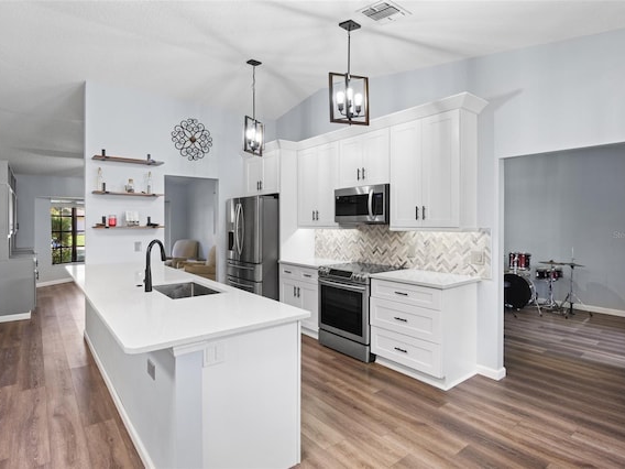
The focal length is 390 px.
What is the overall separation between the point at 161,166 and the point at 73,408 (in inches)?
120

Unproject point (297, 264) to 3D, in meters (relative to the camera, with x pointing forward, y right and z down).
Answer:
(4.71, -0.18, 0.37)

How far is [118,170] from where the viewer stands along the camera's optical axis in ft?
15.1

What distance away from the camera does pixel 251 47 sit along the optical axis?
12.9 ft

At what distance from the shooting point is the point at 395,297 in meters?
3.54

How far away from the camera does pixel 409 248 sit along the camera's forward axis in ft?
13.7

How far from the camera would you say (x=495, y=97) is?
3466mm

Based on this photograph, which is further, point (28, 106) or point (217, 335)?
point (28, 106)

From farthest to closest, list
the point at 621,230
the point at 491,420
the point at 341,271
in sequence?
the point at 621,230 → the point at 341,271 → the point at 491,420

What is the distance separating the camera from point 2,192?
5.06 metres

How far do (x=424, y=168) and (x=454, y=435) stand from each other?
2.18 meters

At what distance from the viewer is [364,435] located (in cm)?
253

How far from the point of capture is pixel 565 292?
6.27 m

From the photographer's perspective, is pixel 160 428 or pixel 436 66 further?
pixel 436 66

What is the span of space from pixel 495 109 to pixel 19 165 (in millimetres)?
8691

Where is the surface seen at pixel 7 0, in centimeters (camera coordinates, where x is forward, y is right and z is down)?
(295, -240, -183)

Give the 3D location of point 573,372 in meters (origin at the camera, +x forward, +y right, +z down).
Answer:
(3.64, 2.41, 1.28)

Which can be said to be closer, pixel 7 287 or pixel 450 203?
pixel 450 203

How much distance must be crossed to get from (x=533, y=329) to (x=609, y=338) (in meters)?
0.77

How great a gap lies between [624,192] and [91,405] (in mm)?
7000

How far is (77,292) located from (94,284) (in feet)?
19.2

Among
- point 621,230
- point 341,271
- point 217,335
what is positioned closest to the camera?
point 217,335

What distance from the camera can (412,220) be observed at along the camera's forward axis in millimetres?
3692
